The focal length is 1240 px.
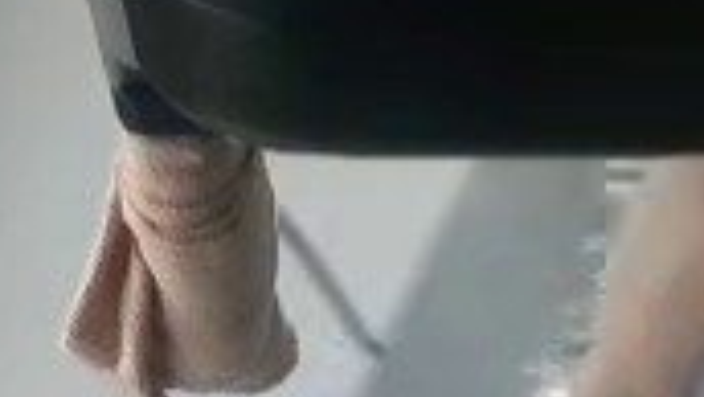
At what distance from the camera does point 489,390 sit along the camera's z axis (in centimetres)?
34.7

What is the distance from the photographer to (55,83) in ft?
4.823

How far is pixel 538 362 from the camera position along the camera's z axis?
1.133 ft

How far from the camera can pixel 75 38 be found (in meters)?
1.489

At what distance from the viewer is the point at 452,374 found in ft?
1.160

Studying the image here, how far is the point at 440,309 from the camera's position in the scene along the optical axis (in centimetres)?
36.4

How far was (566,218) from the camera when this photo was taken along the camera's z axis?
0.362 metres

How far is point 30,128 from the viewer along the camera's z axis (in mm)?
1452

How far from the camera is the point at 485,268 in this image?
0.365 metres
